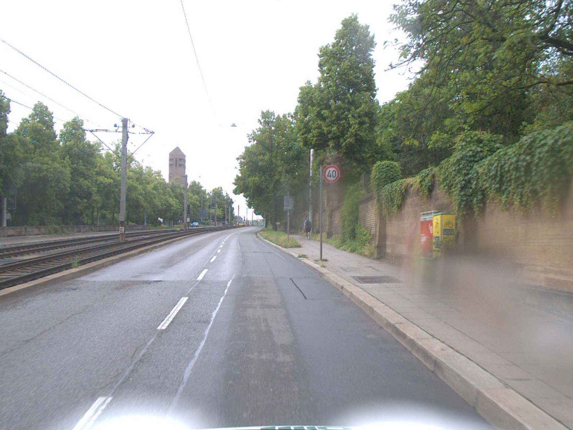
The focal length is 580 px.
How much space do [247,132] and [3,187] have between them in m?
37.9

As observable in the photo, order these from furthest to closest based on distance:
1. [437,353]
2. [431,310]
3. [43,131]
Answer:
[43,131] > [431,310] > [437,353]

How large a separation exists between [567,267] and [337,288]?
5.00 meters

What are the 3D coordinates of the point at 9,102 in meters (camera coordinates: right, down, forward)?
(-23.89, -9.24, 49.44)

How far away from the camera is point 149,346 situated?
6718 mm

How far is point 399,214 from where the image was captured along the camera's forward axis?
61.1 ft

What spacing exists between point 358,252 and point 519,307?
1496 cm

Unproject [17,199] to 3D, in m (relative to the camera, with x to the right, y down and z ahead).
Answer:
(-26.83, -1.51, 57.25)

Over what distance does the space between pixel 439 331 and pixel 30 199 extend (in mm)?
63965

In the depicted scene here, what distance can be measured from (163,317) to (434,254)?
6.99m

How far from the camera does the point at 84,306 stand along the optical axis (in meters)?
9.67

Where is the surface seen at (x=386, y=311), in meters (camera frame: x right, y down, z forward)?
(1.45, 1.34, 8.42)

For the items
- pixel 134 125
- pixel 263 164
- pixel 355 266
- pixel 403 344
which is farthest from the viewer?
pixel 263 164

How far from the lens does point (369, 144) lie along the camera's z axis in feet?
141

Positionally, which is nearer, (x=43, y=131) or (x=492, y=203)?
(x=492, y=203)

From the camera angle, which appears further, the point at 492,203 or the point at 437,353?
the point at 492,203

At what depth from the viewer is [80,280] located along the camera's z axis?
13.7m

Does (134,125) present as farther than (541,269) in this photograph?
Yes

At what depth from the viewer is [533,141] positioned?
28.8 ft

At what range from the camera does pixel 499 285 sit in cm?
1040

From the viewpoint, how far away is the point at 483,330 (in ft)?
22.8

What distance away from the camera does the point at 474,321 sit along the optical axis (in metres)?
7.58

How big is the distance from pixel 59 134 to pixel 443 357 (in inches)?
2745
